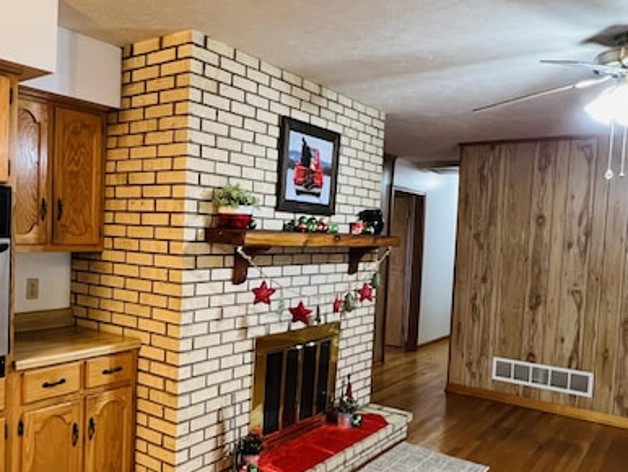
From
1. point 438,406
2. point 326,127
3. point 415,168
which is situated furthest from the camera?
point 415,168

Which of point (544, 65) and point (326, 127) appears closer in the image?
point (544, 65)

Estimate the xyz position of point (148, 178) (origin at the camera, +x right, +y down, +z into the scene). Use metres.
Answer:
(-0.88, -0.30, 2.92)

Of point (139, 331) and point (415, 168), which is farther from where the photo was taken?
point (415, 168)

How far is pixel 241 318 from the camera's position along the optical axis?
3209mm

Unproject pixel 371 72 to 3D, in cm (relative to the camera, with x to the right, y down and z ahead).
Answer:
(32, -96, 346)

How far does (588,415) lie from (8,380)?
15.7 ft

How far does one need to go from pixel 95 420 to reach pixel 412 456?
229cm

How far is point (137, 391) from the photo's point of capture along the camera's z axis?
2.94 metres

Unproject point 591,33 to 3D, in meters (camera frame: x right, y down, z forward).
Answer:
(1.22, -0.90, 2.78)

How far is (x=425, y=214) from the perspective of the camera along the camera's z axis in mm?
7584

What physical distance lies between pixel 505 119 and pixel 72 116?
10.8ft

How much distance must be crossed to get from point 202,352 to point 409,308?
5012mm

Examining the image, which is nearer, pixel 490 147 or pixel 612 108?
pixel 612 108

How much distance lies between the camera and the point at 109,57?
9.78ft

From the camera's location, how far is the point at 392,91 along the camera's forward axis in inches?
154

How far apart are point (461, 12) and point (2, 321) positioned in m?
2.34

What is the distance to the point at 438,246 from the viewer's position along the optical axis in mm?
8089

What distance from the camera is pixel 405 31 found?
277 centimetres

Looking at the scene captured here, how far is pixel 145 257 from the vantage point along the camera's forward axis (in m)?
2.92

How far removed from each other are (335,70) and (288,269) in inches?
48.4

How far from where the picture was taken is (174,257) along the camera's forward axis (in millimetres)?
2808

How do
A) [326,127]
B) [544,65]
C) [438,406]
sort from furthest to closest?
[438,406]
[326,127]
[544,65]
